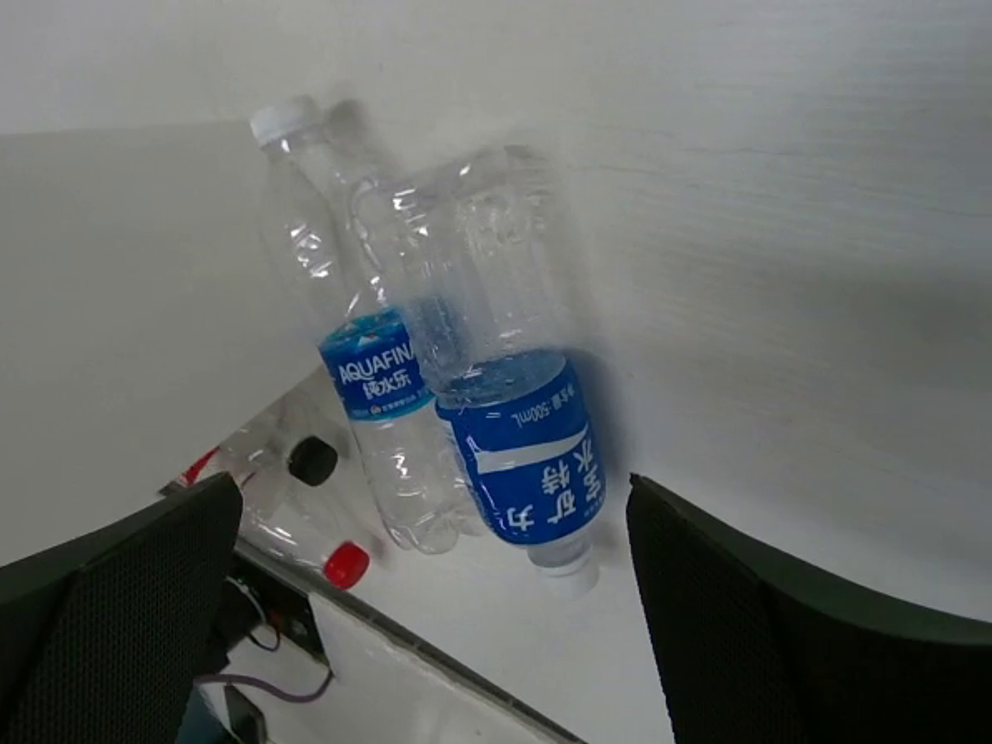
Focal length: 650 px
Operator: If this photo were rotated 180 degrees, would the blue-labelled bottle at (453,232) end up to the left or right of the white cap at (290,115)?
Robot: left
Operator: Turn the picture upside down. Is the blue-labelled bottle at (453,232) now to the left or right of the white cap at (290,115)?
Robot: left
